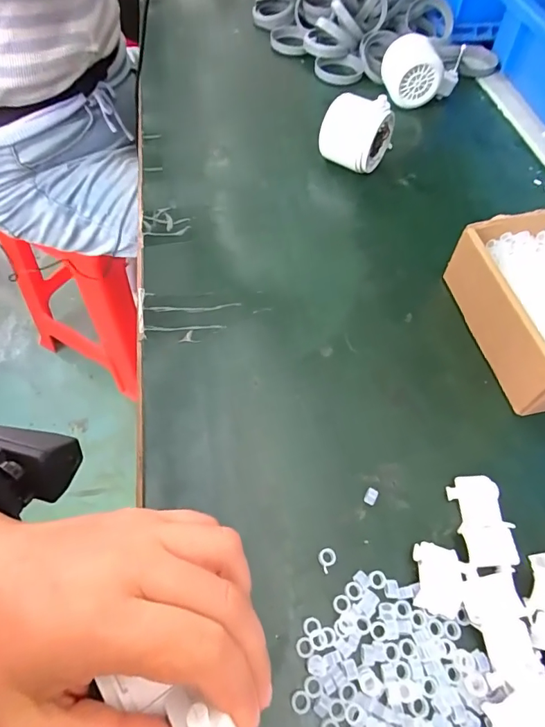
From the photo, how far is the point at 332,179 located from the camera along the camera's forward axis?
1.456 ft

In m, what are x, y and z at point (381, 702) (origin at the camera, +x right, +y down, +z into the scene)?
(0.051, 0.158, 0.215)

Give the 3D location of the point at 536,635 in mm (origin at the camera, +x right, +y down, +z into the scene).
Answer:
(134, 138, 234)

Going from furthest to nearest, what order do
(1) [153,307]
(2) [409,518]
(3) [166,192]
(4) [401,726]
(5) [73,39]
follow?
1. (5) [73,39]
2. (3) [166,192]
3. (1) [153,307]
4. (2) [409,518]
5. (4) [401,726]

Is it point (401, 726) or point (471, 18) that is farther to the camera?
point (471, 18)

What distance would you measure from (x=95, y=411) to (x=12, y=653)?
1.08 m

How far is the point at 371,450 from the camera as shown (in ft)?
0.94

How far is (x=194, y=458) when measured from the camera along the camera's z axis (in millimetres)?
278

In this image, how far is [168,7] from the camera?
2.001 feet

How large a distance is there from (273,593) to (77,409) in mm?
1061

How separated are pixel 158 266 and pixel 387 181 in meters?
0.24

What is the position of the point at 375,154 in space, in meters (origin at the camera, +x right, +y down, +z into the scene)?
(0.099, -0.201, 0.431)

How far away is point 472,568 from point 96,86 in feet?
2.31

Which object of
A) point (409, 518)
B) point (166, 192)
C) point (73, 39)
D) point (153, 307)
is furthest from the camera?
point (73, 39)

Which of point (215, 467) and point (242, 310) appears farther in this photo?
point (242, 310)

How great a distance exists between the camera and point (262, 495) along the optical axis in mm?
272

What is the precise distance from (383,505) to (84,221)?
0.61 meters

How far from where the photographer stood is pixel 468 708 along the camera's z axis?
0.713 ft

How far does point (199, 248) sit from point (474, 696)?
0.33 m

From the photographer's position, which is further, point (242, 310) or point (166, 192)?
point (166, 192)

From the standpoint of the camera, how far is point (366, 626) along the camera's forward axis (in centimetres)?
23.3

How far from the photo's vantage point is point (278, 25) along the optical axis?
0.59 m

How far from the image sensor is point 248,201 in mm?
403
